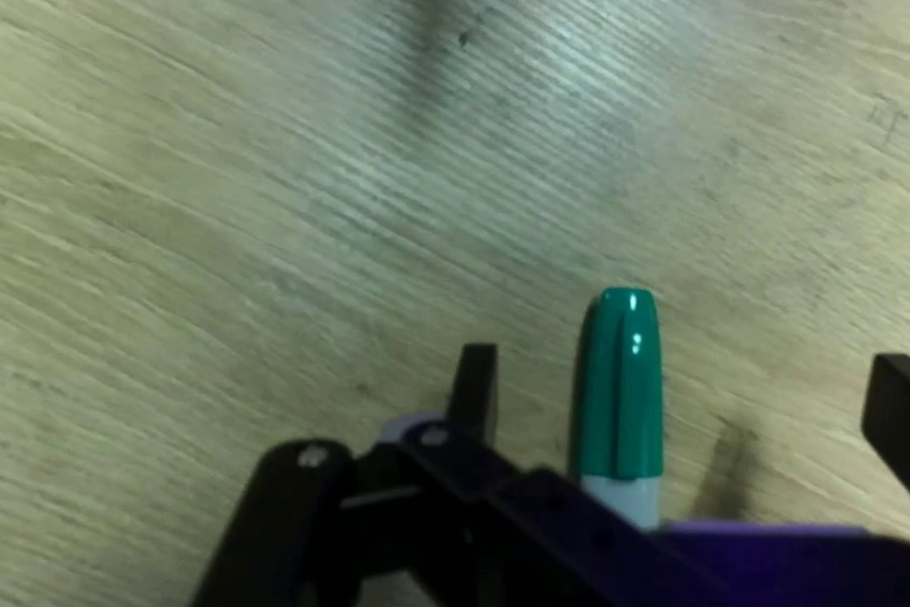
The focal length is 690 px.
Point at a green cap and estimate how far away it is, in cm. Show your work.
Pixel: (619, 361)
Edges: (617, 287), (617, 478)
Apparent span = 478 − 287 = 191 px
Physical span ≈ 5.2 cm
Distance = focal length × physical span / apparent span = 690 × 5.2 / 191 = 18.8 cm
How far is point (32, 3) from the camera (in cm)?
18.6
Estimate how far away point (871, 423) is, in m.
0.16
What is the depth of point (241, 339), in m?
0.18
